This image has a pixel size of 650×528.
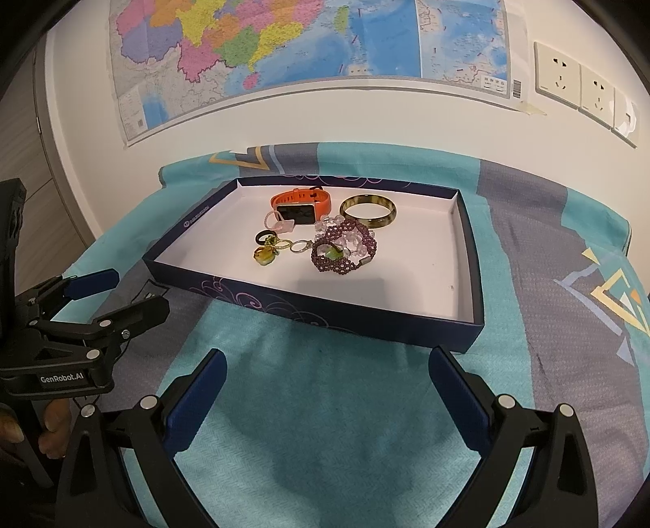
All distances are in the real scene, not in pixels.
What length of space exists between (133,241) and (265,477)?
0.37 m

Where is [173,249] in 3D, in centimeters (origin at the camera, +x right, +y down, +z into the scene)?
(-17.0, -3.4, 23.8)

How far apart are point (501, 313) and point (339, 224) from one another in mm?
162

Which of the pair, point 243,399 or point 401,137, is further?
point 401,137

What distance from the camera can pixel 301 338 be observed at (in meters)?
0.16

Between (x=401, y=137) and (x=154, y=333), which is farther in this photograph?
(x=401, y=137)

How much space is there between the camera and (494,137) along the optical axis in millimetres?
258

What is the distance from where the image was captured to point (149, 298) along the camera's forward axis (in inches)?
4.78

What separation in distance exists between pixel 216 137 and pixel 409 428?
0.55 metres

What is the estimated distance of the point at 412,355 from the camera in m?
0.14

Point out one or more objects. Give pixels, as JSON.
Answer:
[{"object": "map", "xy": [284, 48]}]

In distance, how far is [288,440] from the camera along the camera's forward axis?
0.379 feet

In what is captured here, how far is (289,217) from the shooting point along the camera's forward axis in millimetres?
255

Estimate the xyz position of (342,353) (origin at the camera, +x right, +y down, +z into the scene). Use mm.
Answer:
(10, 46, 152)

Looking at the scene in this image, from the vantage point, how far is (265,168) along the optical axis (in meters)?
0.41

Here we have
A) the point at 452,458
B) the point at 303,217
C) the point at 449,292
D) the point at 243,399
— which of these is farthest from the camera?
the point at 303,217

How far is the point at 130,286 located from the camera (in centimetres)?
22.3

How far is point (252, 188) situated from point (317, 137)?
0.14 meters
